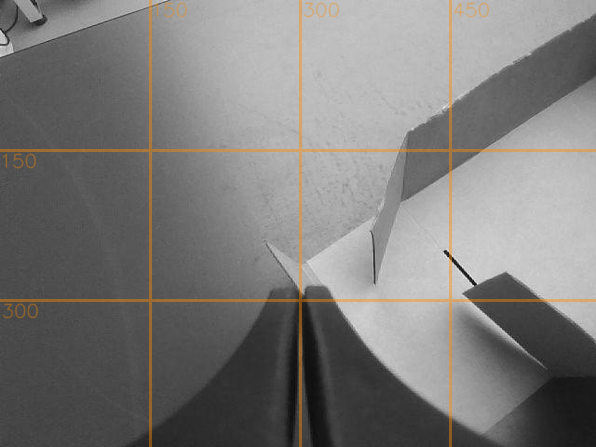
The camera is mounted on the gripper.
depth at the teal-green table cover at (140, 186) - 447mm.
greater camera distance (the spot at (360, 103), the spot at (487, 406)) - The spot at (360, 103).
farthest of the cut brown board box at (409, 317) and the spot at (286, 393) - The cut brown board box at (409, 317).
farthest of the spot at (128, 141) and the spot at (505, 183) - The spot at (128, 141).
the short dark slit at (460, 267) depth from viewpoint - 370mm.
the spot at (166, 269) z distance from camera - 408mm.
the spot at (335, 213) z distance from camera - 417mm.
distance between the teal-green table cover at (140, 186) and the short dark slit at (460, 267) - 300mm.
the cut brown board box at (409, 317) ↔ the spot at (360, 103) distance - 219mm.
